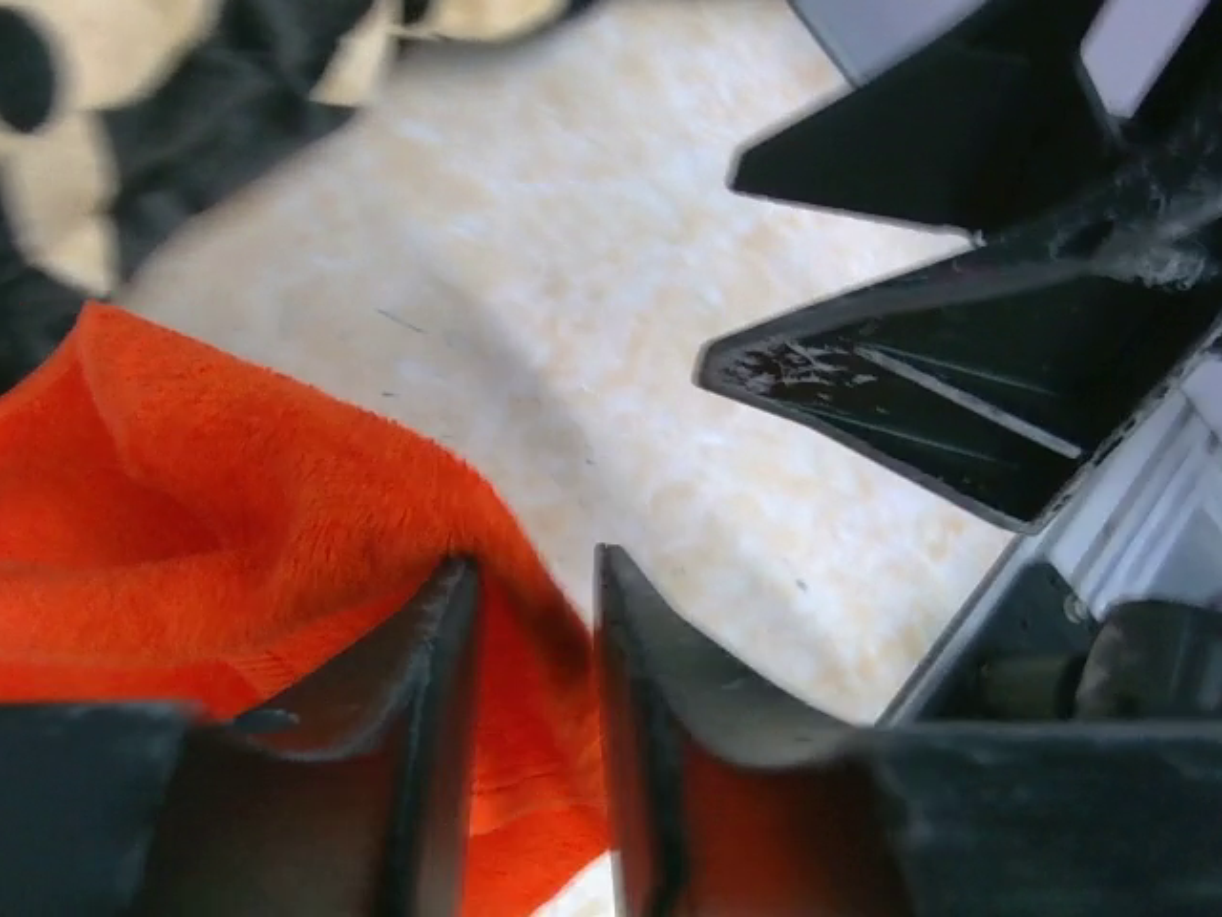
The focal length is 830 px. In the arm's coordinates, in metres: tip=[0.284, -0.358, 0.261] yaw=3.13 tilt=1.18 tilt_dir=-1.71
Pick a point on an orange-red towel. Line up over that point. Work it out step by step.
Orange-red towel: pixel (155, 533)
Where the gripper would land: (372, 651)
Offset right in the picture: about -0.071 m
Offset up in the picture: about 0.011 m
Picture right, in the arm's axes = (cos(yaw), sin(yaw)) = (cos(3.13), sin(3.13)) = (-1.000, 0.012)
Picture up, in the arm's axes = (-sin(yaw), cos(yaw)) = (-0.012, -1.000)
Move = offset right * picture right + offset up * picture up = -0.071 * (-1.000, 0.012) + 0.011 * (-0.012, -1.000) = (0.071, -0.012) m
New position = tip + move = (0.284, -0.358) + (0.071, -0.012) = (0.355, -0.370) m
Length of the move = sqrt(0.071^2 + (-0.012)^2) = 0.072 m
Lined up before moving (within 0.02 m)? 0.072 >= 0.02, so no
